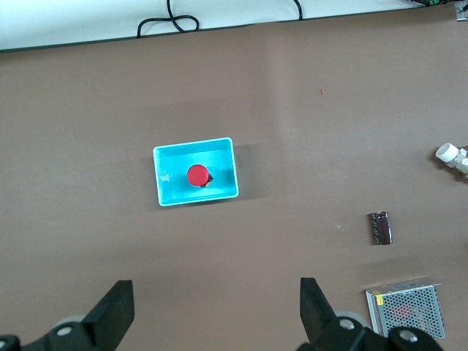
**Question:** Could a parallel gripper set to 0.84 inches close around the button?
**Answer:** No.

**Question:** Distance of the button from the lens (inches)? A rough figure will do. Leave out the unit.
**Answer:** 20

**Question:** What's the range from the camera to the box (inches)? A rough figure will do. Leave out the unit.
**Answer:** 23

